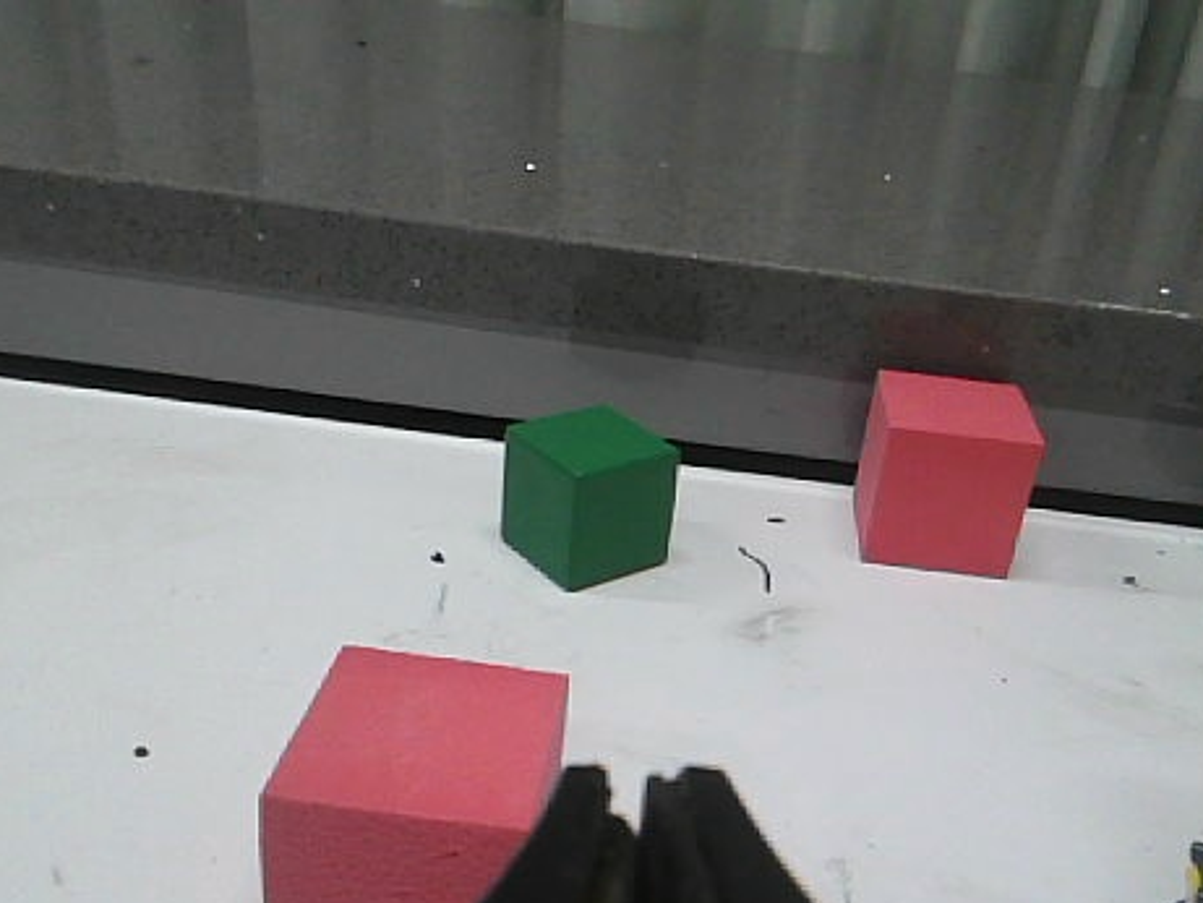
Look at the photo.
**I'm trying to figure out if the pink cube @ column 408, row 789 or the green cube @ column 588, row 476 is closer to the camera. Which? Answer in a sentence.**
In the comparison between the pink cube @ column 408, row 789 and the green cube @ column 588, row 476, the closer to the camera is the pink cube.

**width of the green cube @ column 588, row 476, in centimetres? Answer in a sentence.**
Width-wise, the green cube @ column 588, row 476 comes in at 6.3 centimetres.

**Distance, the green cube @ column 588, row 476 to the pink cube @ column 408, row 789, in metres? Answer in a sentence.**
In the real scene, the green cube @ column 588, row 476 and the pink cube @ column 408, row 789 are separated by 0.192 metres, point to point.

